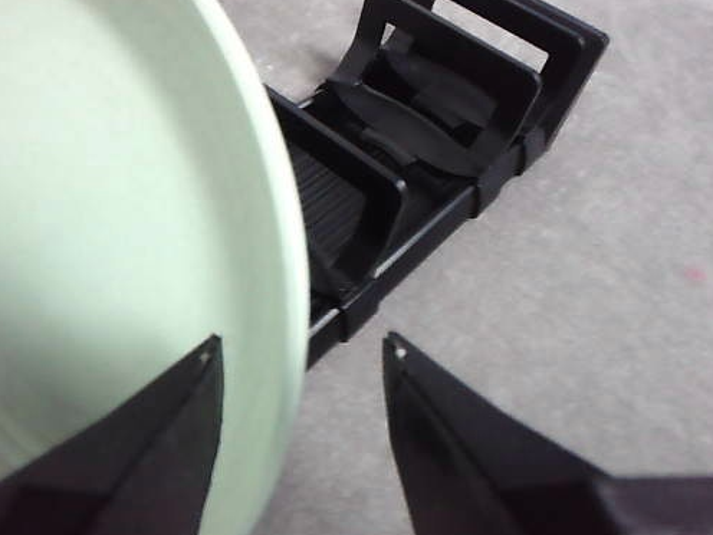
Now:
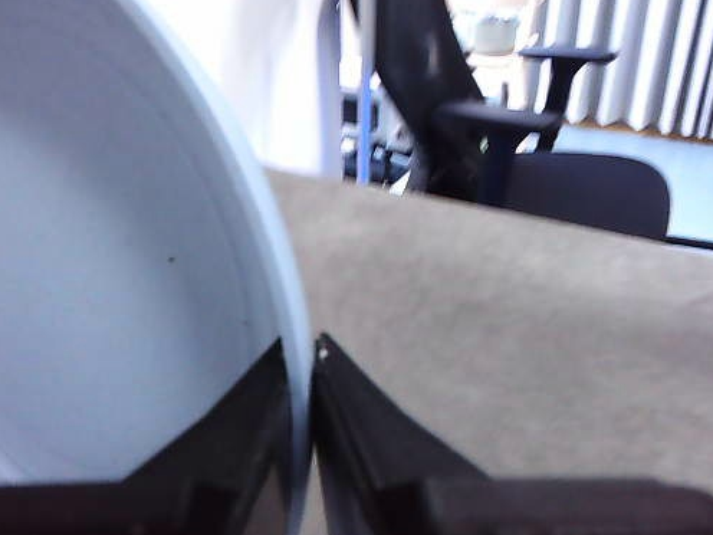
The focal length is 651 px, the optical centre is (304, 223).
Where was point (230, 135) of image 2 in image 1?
moved
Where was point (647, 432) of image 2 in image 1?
out of view
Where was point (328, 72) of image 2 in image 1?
out of view
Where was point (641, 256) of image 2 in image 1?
out of view
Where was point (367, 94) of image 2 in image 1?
out of view
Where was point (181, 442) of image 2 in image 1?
on the gripper
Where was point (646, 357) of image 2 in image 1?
out of view
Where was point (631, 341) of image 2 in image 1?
out of view
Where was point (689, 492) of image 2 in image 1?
on the gripper
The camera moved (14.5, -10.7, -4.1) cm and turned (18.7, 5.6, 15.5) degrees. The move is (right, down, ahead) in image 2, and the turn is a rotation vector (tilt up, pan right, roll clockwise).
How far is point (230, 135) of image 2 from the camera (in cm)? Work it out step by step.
In image 1: it moved, so can't triangulate
Depth by eye ≈ 10.3 cm
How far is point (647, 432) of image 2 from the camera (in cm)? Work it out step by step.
In image 1: out of view, so can't triangulate
Depth by eye ≈ 46.8 cm
